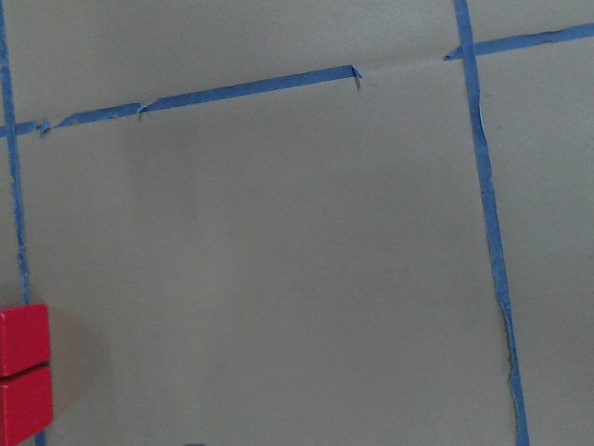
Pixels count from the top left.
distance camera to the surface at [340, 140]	349mm.
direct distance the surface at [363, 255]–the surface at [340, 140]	94mm.
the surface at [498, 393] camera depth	327mm.
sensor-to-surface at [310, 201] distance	350mm.
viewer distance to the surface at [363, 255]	343mm.
